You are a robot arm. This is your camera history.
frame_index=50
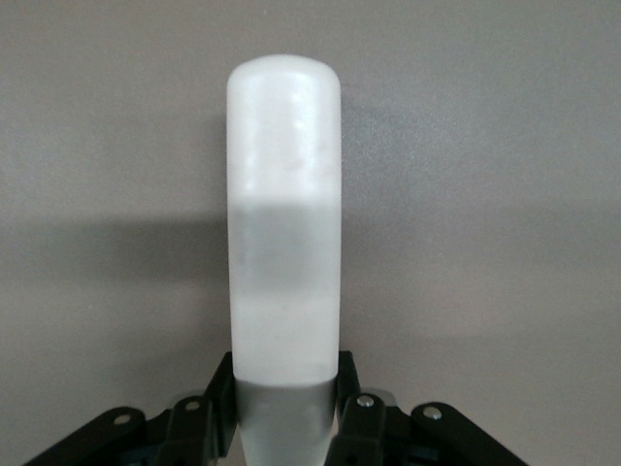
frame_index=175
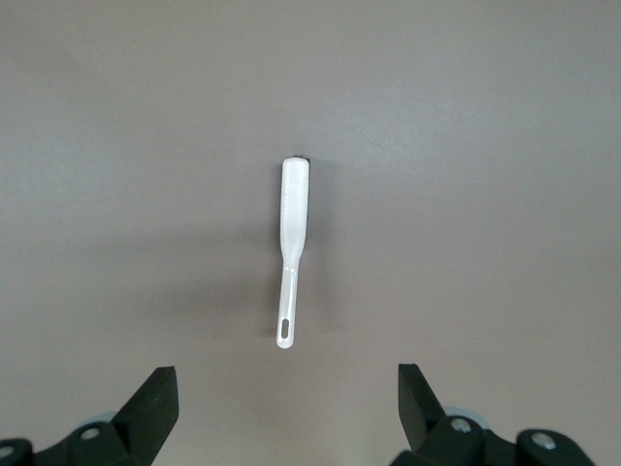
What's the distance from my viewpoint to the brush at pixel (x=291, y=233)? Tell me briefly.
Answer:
Roughly 21.4 in.
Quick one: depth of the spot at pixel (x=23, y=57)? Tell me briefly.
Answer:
The spot at pixel (x=23, y=57) sits about 22.0 in away.
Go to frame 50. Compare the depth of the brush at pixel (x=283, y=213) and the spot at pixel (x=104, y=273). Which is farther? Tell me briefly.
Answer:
Farther: the spot at pixel (x=104, y=273)
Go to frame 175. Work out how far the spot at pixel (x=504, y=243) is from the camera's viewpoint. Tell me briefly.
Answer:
About 23.3 in.
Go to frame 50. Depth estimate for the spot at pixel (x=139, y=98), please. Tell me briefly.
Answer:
Looks like 6.3 in.
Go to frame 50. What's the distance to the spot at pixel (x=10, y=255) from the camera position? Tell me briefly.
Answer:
6.6 in, roughly.
